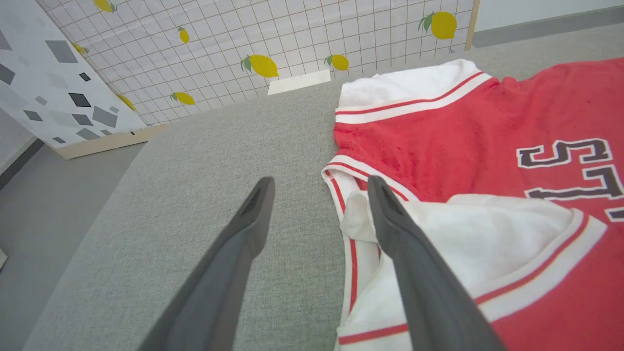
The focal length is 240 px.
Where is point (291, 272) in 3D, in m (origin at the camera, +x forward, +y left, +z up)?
(0.174, 0.013, -0.077)

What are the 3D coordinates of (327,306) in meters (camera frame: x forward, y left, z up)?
(0.154, -0.012, -0.092)

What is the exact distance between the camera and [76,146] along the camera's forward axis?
111.0 centimetres

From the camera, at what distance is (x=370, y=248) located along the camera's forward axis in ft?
0.56

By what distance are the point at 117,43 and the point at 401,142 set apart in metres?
0.96

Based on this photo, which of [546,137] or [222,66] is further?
[222,66]

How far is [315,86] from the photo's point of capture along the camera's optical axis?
36.3 cm

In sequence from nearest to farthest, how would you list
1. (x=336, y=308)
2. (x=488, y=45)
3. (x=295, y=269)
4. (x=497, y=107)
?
(x=336, y=308)
(x=295, y=269)
(x=497, y=107)
(x=488, y=45)

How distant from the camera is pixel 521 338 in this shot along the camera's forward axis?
0.11 m

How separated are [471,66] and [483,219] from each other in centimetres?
18.2

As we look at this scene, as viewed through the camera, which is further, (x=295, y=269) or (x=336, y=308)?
(x=295, y=269)

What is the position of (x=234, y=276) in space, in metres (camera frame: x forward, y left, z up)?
(0.068, 0.021, -0.031)

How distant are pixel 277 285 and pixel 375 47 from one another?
0.81 meters

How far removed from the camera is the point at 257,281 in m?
0.18

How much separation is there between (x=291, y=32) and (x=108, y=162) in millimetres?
997

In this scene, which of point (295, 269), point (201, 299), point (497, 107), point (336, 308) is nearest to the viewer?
point (201, 299)

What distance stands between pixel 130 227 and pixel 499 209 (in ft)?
1.09

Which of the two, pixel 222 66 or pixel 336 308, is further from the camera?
pixel 222 66

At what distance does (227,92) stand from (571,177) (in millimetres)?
935

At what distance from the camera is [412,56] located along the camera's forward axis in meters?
0.80

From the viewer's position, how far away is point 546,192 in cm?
15.6

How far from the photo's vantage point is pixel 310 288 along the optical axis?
16.4 centimetres

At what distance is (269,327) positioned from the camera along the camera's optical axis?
0.507 feet
